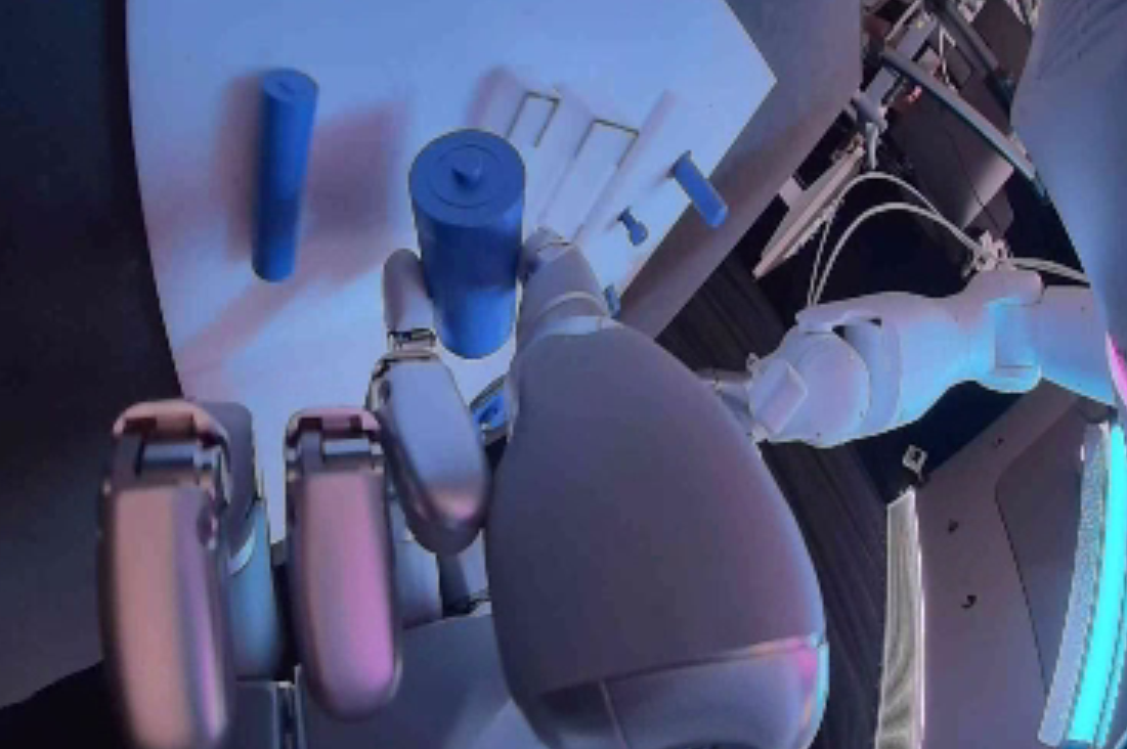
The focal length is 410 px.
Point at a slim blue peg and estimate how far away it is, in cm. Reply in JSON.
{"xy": [284, 173], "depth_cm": 9.2}
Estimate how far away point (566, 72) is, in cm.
14.5
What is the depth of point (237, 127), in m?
0.09
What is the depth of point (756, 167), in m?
0.41
